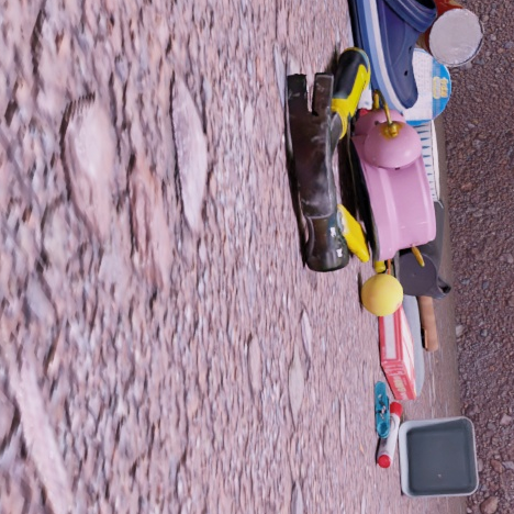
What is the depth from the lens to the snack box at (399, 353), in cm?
114.7
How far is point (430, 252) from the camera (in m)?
1.316
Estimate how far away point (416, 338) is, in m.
1.286
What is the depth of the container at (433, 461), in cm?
122.5
